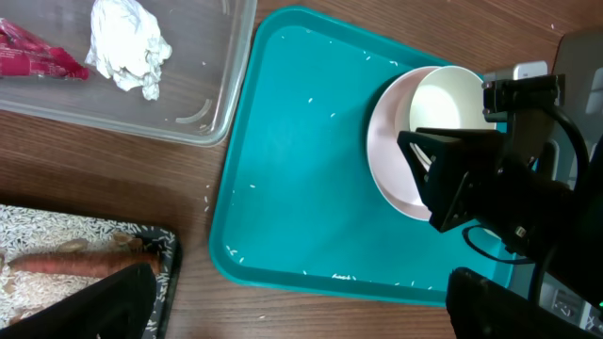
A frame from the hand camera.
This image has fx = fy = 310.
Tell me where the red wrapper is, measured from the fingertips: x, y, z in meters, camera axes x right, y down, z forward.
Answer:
[-0.221, -0.126, 0.152]
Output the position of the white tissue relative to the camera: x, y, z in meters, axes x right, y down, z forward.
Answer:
[-0.145, -0.102, 0.256]
